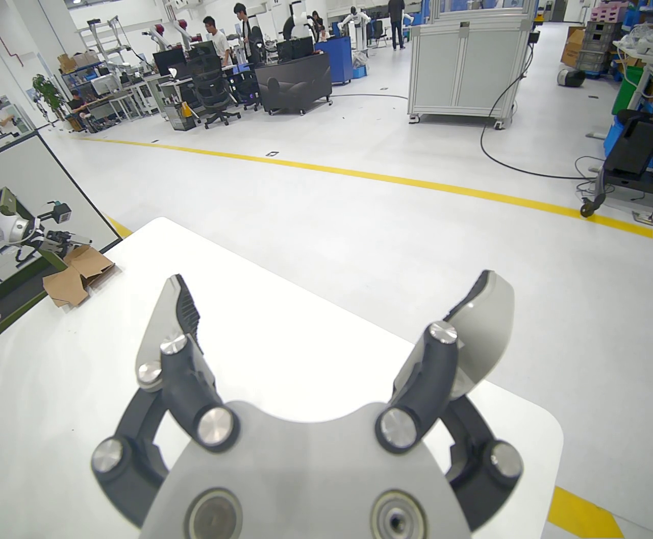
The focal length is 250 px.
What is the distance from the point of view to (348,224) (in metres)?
1.57

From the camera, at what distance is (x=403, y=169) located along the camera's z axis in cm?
196.3

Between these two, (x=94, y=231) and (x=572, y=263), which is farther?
(x=94, y=231)

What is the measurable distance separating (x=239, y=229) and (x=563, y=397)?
1797mm

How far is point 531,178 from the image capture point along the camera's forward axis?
64.48 inches

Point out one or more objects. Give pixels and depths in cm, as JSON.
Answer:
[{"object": "worktop", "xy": [254, 333], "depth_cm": 42.3}, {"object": "carton", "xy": [76, 278], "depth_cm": 56.8}]

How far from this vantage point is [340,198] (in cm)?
180.1

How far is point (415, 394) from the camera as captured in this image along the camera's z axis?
0.06 meters

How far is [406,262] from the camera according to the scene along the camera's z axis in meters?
1.28

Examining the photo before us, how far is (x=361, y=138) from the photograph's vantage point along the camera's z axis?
8.329 ft

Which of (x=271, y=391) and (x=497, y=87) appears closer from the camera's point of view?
(x=271, y=391)

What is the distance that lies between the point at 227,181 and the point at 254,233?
2.930 feet

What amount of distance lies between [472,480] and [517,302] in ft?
4.16

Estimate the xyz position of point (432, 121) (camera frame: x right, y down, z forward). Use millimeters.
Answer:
(1243, -1470, 2612)

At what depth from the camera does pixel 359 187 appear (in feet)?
6.12

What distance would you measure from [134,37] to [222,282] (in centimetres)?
577.3

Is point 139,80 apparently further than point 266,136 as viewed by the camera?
Yes

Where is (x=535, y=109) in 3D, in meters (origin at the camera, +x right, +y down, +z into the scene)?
(2.457, -1.651, 2.546)
